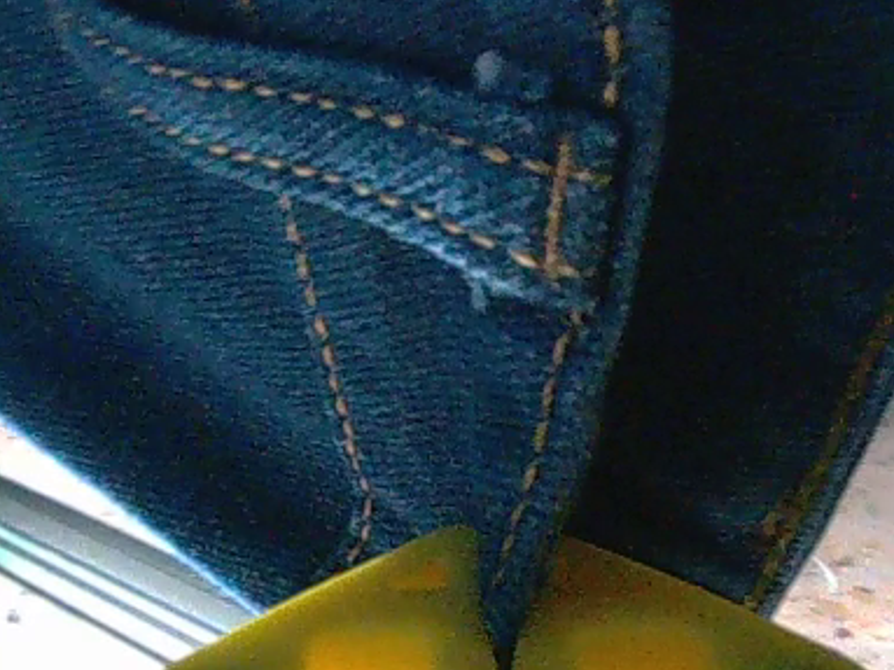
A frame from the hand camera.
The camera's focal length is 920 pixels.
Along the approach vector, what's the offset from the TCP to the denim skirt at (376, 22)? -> 0.021 m
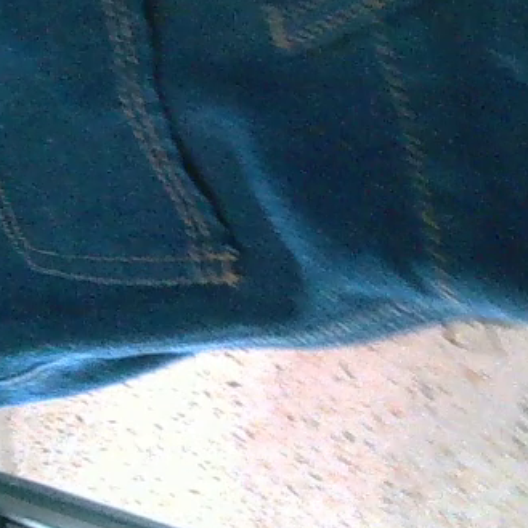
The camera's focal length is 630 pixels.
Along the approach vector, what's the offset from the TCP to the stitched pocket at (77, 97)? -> 0.131 m
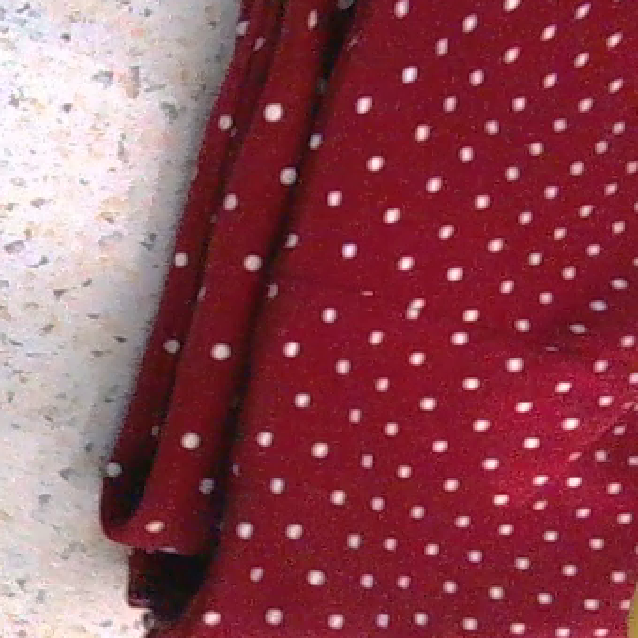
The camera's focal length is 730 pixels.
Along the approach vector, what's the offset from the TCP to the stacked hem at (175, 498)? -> 0.044 m
